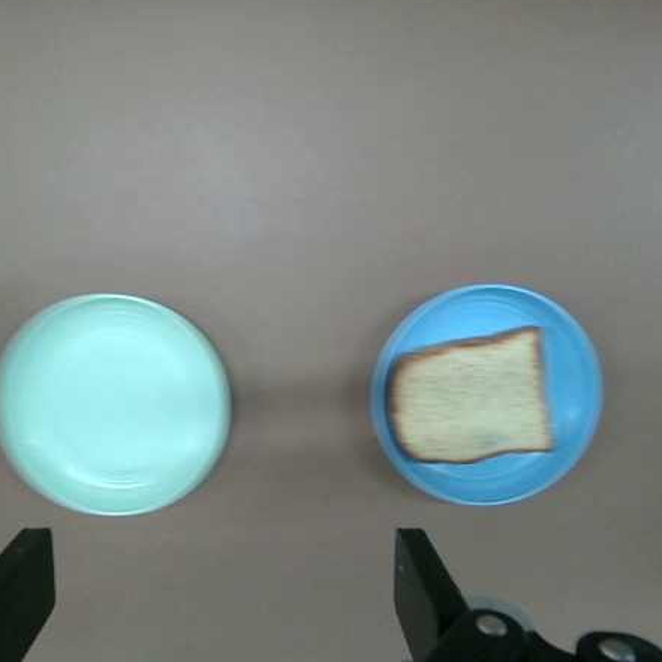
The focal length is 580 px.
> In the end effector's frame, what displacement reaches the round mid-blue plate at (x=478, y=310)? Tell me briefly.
20.3 cm right, 4.0 cm up and 35.9 cm forward.
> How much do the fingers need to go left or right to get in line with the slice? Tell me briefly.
Close to 18.6 cm right.
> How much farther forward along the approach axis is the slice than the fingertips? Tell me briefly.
34.0 cm in the pointing direction.
